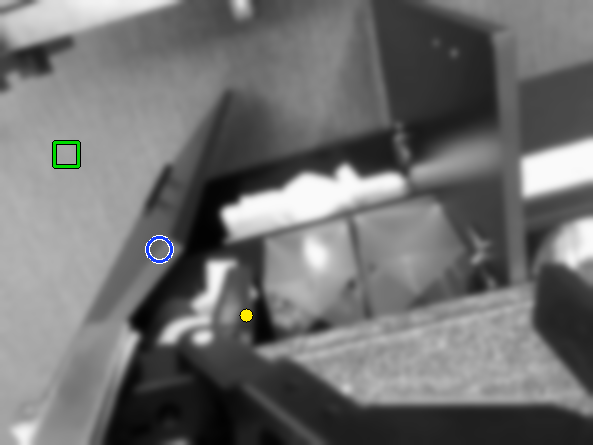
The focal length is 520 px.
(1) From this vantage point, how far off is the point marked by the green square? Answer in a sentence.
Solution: That's 1.4 m.
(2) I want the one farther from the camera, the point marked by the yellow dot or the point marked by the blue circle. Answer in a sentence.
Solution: The point marked by the blue circle is more distant.
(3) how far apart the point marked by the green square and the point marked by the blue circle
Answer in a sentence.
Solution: I get 0.9 m.
